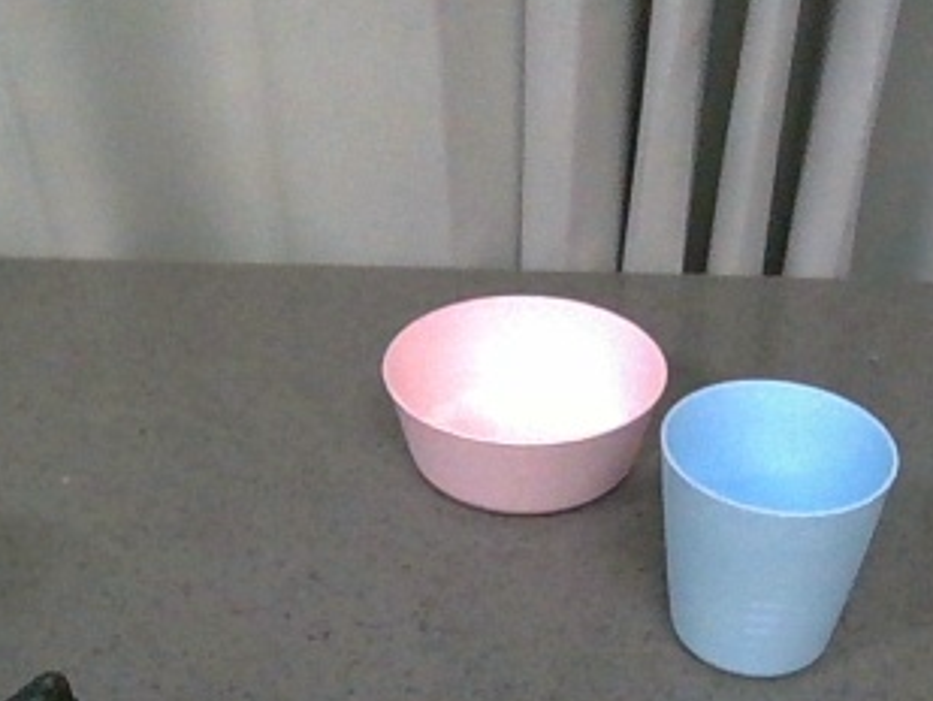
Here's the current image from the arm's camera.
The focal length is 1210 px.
Prompt: Left or right: which way does the blue cup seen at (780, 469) travel to reach the bowl seen at (523, 394) in this shot?
A. left
B. right
Response: A.

Prompt: Is the bowl seen at (523, 394) too big across to fit between gripper fingers set to 5.4 cm?
A. Yes
B. No
Response: A.

Prompt: Based on the image, is the blue cup less than 3 cm across?
A. Yes
B. No
Response: B.

